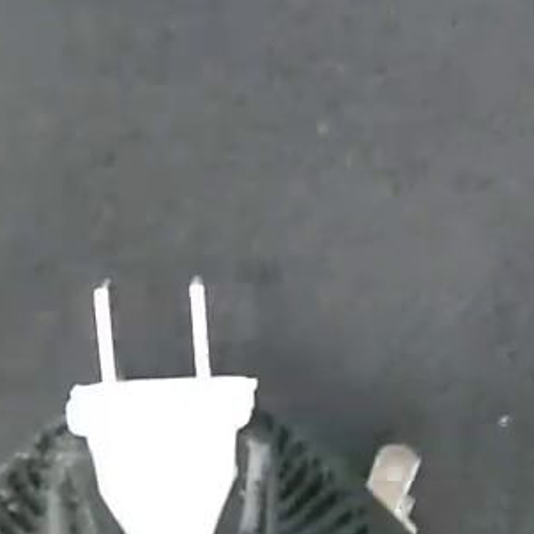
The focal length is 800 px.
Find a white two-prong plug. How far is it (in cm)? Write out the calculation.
Pixel: (161, 465)
Edge pixels: (89, 454), (236, 475)
Apparent size = √((236 − 89)² + (475 − 454)²) = 148 px
Physical size ≈ 2.1 cm
Distance from the camera = focal length × physical size / apparent size = 800 × 2.1 / 148 = 11.4 cm
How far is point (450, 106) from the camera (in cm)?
12.7
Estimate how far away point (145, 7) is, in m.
0.12
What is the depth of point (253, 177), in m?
0.13
